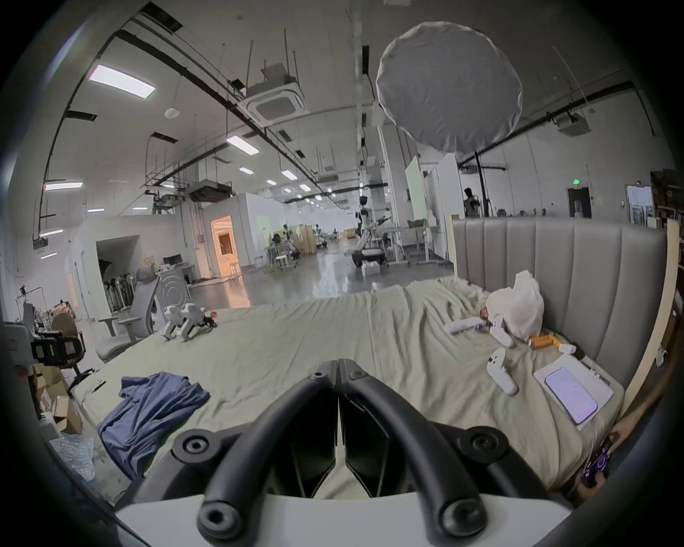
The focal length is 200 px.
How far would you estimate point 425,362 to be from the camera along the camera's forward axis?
485mm

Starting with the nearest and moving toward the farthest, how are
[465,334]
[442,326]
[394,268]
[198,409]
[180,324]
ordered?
[198,409]
[465,334]
[442,326]
[180,324]
[394,268]

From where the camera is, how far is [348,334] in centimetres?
72.2

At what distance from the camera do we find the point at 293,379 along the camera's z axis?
50.5cm

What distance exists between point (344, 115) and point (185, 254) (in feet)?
25.20

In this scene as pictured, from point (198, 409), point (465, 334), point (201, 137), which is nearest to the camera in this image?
point (198, 409)

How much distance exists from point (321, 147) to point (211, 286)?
268.97 inches

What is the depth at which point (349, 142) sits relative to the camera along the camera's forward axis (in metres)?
7.19

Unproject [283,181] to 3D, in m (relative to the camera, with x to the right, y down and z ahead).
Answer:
(-2.389, -3.738, 7.424)

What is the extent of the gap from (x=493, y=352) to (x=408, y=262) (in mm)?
3610

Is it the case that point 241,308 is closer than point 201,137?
Yes

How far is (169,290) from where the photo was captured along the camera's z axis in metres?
2.11

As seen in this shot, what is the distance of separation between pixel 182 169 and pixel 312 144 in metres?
5.05

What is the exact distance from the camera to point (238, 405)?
405mm

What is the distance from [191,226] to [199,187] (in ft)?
5.60

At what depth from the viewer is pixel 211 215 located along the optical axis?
261.42 inches

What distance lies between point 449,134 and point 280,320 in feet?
4.63

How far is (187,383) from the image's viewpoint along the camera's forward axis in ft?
1.42

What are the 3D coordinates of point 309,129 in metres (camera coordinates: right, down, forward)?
(-1.208, -5.370, 6.257)

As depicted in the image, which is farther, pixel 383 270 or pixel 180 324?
pixel 383 270

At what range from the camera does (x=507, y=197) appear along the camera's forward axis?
649.9 centimetres

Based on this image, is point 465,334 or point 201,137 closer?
point 465,334

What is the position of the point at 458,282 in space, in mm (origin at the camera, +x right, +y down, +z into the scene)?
(633, 47, 987)
